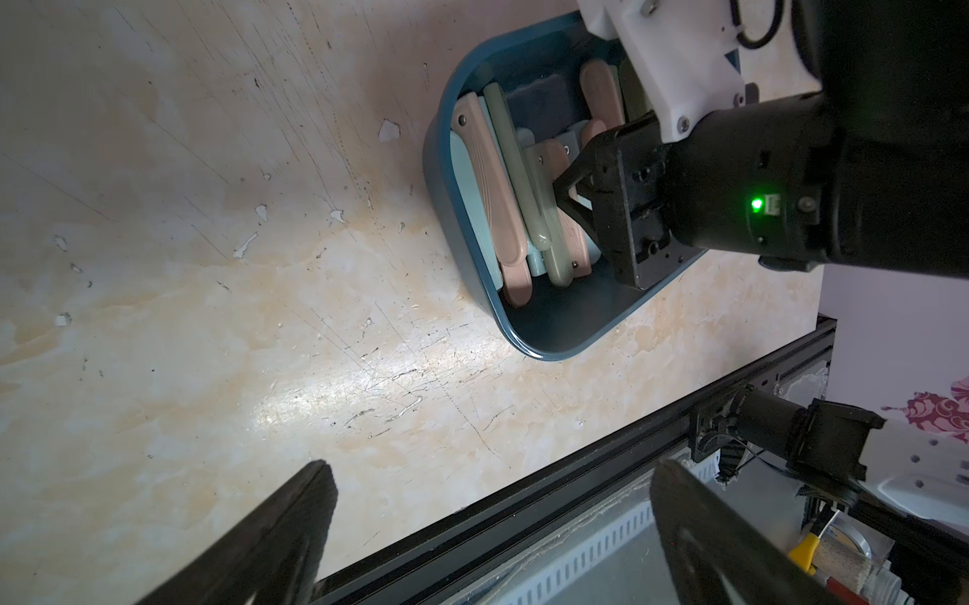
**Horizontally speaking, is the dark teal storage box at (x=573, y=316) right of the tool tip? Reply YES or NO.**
YES

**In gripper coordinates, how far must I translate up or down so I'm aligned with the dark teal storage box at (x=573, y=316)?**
down: 27 millimeters

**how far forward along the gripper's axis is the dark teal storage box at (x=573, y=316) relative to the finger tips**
134 millimeters

